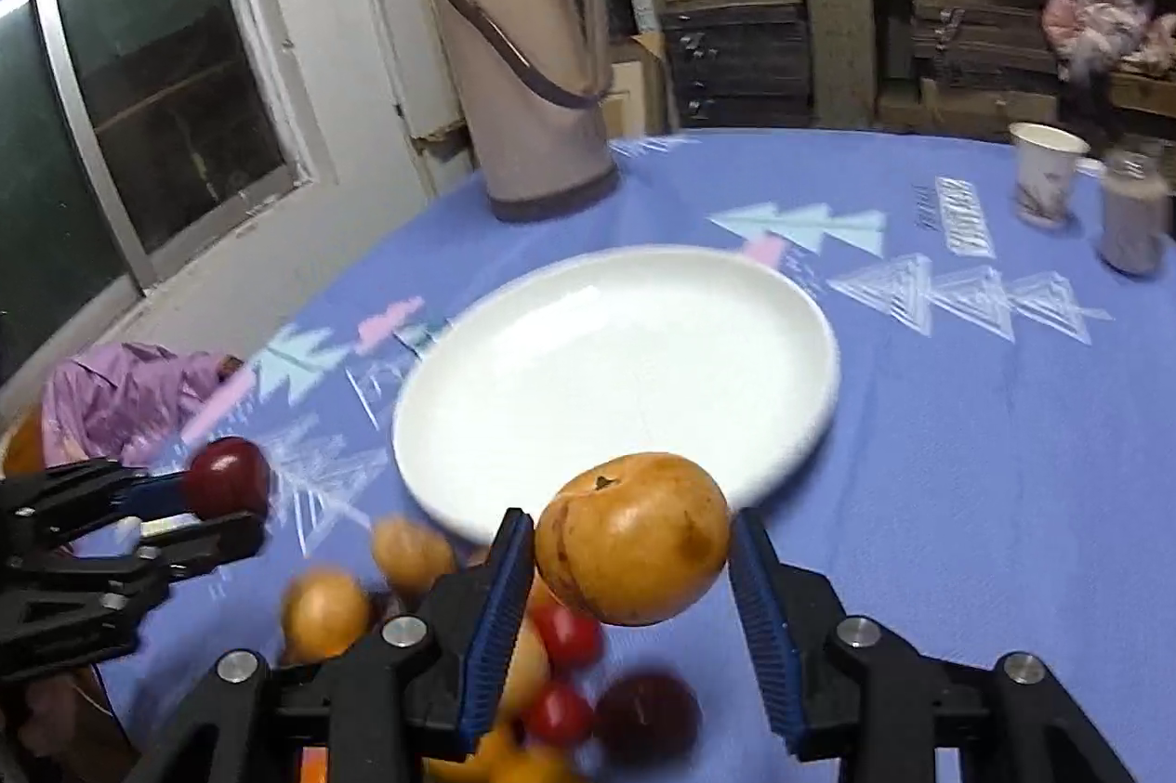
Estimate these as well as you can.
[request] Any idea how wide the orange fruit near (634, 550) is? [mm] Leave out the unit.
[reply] 41
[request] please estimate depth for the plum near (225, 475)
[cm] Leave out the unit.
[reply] 17.1
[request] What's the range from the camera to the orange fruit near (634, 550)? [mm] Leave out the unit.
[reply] 104
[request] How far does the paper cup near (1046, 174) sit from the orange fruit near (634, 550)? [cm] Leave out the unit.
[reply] 50.8
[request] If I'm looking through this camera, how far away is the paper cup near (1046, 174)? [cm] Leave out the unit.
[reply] 38.0
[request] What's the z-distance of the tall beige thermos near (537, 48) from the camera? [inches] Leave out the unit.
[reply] 20.0
